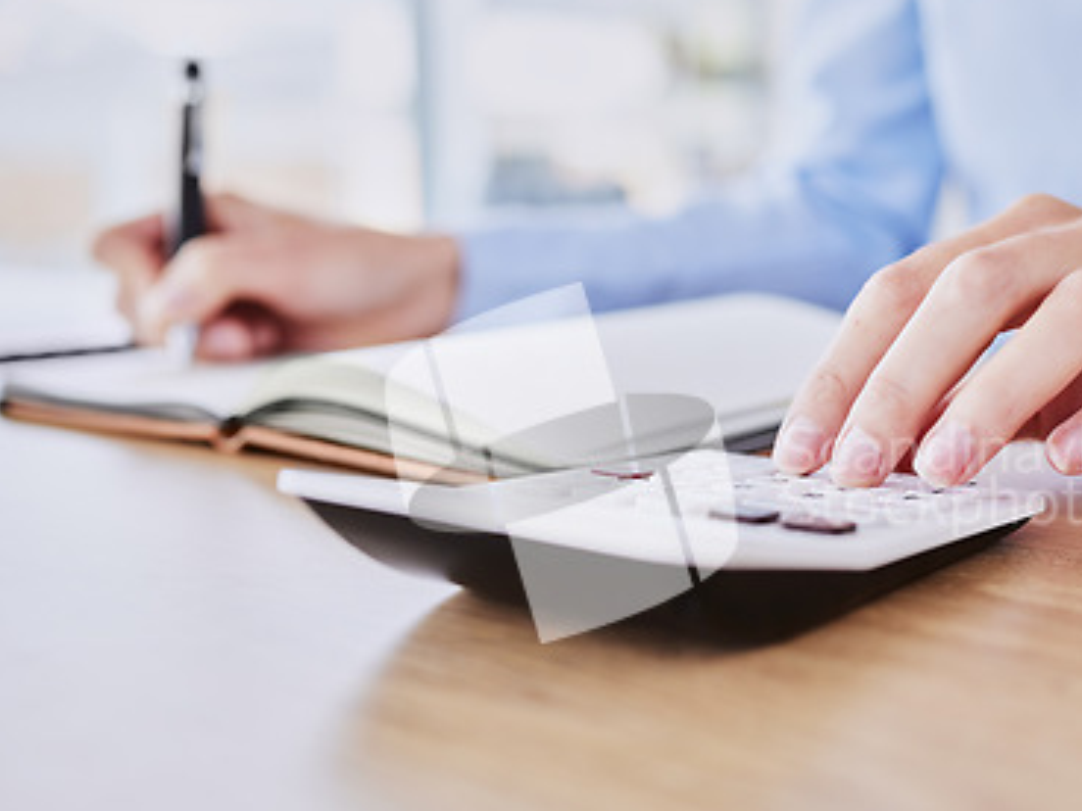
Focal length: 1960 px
the pen at (189,195) distance from lens: 842 millimeters
farther from viewpoint the notebook at (463,386) vs the calculator at (668,539): The notebook
point (980,312) vs point (777,592) farther: Point (980,312)
point (448,448) depth estimate: 531 millimeters
viewer distance to point (580,571): 415 millimeters
Euclidean distance the pen at (189,195) to the calculator at (668,539): 500 millimeters
